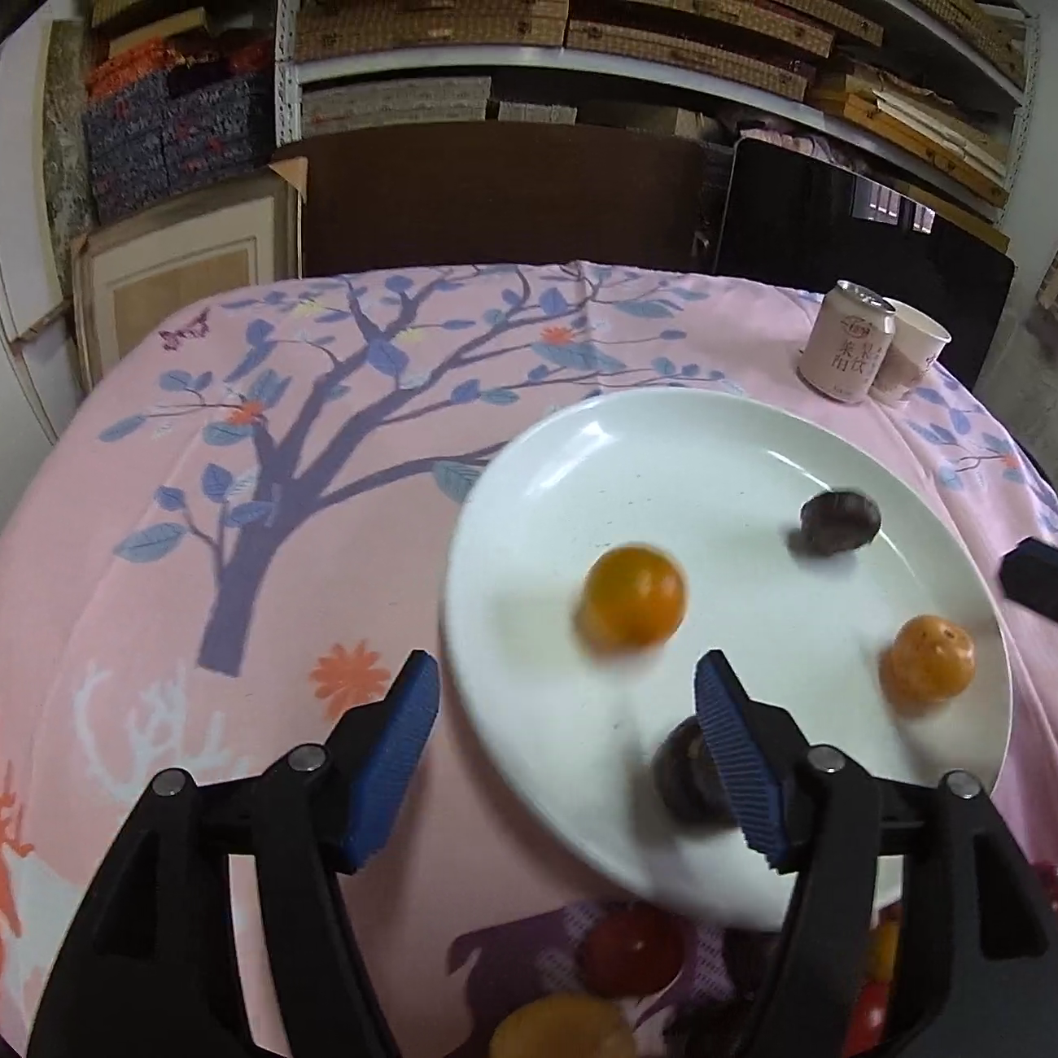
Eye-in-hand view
[request] Is the horizontal gap from the pink deer-print cloth at x=217, y=570 to the right edge bigger than half the image width?
[reply] yes
[request] The pink deer-print cloth at x=217, y=570 sits toward which compass direction, east or west, if this photo was taken with the camera level and looking south?
[reply] east
[request] If this photo were rotated a quarter turn clockwise, which part would the white oval plate at x=710, y=479 end up in, bottom or top?
[reply] bottom
